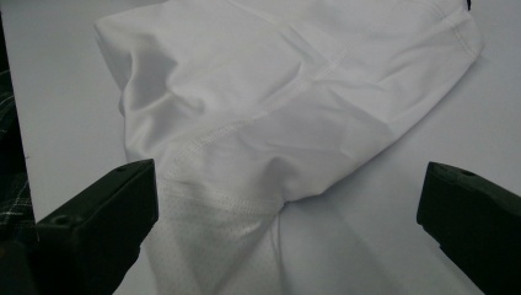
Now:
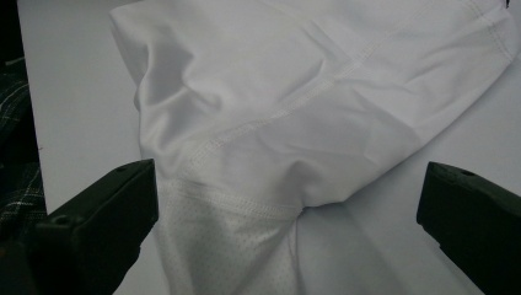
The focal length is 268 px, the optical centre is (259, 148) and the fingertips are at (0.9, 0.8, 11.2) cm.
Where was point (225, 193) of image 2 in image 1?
[207, 190]
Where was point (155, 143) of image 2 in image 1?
[140, 146]
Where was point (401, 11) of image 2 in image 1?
[373, 15]
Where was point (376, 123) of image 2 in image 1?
[352, 120]
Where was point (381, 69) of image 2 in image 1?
[355, 69]
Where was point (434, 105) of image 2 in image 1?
[406, 101]
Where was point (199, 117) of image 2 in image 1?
[182, 120]
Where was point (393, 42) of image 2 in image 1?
[366, 44]
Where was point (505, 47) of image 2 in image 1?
[468, 46]
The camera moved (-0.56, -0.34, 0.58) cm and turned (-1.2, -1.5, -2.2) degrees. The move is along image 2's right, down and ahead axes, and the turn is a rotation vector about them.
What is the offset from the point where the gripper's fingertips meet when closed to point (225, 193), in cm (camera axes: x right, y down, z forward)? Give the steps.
Match in image 1: (207, 190)
Lens distortion: small
Without the rotation = (207, 190) rotated by (1.2, 1.5, 2.2) degrees = (213, 182)
Parallax in x = 213 - 225 = -12 px
Pixels from centre = 213 - 259 = -46 px
Depth = (focal length · move right - pixels from centre · move ahead) / parallax = (268 · (-0.56) - (-46) · 0.58) / (-12) = (-150.08 - (-26.68)) / (-12) = -123.4 / (-12) = 10.3 cm
Right of the camera = (x - centre x) · depth / focal length = (225 - 259) · 10.3 / 268 = -1.3 cm
Down from the camera = (y - centre y) · depth / focal length = (193 - 148) · 10.3 / 268 = 1.7 cm
Offset = (right, down, depth) - fingertips = (-1.3, 1.7, 10.3) - (0.9, 0.8, 11.2) = (-2.2, 0.9, -0.9) cm
Between the fingers? maybe
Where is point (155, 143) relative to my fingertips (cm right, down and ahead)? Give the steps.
Match in image 1: (140, 146)
Lens distortion: small
Without the rotation = (140, 146) rotated by (1.2, 1.5, 2.2) degrees = (149, 136)
Parallax in y = 136 - 143 = -7 px, too small to triangulate
Depth by eye ≈ 12.2 cm
Right of the camera = (x - centre x) · depth / focal length = (155 - 259) · 12.2 / 268 = -4.7 cm
Down from the camera = (y - centre y) · depth / focal length = (143 - 148) · 12.2 / 268 = -0.2 cm
Offset = (right, down, depth) - fingertips = (-4.7, -0.2, 12.2) - (0.9, 0.8, 11.2) = (-5.6, -1.0, 1.0) cm
Between the fingers? no
